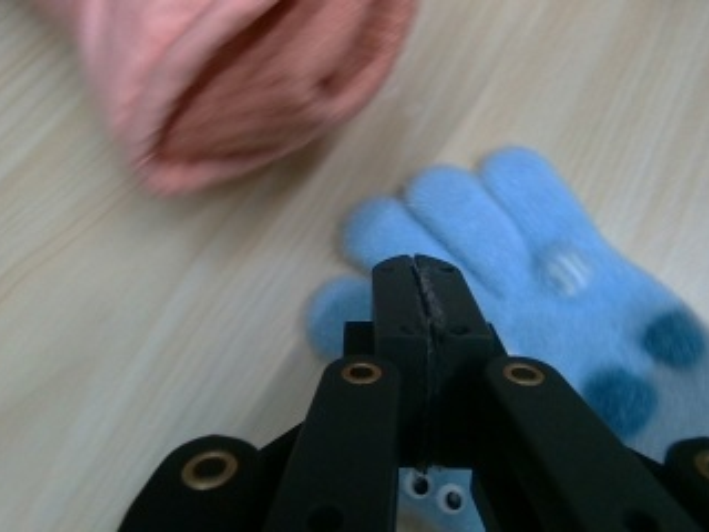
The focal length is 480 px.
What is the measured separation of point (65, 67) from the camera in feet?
0.482

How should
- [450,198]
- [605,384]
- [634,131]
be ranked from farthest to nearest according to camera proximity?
[634,131] > [450,198] > [605,384]

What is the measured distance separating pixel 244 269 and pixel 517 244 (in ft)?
0.217

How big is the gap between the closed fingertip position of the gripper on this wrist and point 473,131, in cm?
5.5

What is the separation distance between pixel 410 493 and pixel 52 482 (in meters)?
0.078

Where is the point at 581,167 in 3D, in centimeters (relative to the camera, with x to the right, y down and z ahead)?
(6.3, -2.7, 13.1)

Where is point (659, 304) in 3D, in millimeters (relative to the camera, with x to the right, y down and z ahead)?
(65, 8, 100)

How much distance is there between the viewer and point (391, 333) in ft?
0.253

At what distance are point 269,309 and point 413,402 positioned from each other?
52 millimetres

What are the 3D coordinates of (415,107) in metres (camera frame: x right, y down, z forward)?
(0.018, -0.046, 0.140)

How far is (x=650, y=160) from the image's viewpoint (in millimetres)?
132

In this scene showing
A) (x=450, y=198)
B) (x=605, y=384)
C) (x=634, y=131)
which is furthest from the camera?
(x=634, y=131)

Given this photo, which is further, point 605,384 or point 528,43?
point 528,43

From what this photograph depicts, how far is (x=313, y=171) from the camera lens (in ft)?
0.434

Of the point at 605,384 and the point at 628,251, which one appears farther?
the point at 628,251

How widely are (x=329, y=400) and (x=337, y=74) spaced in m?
0.066

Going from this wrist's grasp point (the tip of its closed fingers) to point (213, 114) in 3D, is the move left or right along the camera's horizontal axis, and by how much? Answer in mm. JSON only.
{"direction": "left", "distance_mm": 42}

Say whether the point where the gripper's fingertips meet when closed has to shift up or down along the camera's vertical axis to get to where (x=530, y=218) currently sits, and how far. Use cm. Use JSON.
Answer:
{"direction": "up", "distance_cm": 1.8}

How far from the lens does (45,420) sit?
110 mm

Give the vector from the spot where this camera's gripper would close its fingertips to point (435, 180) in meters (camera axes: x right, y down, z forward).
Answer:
(0.008, -0.030, 0.014)

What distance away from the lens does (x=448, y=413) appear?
0.077 m

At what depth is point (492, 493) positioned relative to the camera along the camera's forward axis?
0.070 metres

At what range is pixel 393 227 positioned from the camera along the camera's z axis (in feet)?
0.367

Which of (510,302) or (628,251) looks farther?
(628,251)

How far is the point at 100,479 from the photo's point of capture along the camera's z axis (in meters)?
0.105

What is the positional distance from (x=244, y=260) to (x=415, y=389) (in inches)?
2.49

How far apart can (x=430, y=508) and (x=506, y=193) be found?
0.070 m
